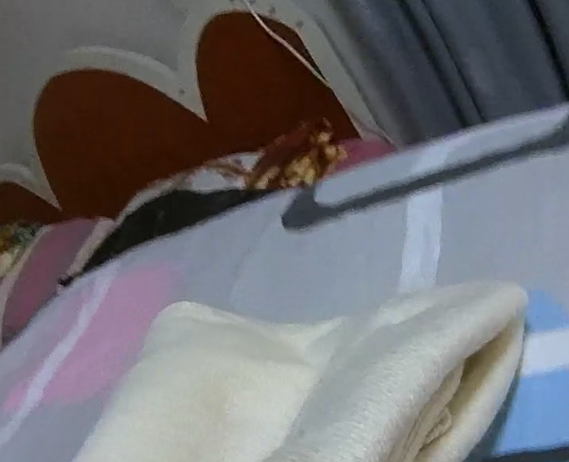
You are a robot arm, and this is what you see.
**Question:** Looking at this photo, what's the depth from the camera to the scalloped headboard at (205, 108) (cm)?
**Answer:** About 141.4 centimetres from the camera.

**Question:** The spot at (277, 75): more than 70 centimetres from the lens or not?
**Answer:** Yes

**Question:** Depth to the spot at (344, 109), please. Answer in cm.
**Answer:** Maybe 130.9 centimetres.

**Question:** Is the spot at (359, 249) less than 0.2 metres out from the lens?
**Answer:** No

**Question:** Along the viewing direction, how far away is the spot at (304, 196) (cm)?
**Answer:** It's 45.5 centimetres away.

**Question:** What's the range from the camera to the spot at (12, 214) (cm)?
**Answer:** Somewhere near 185.7 centimetres.

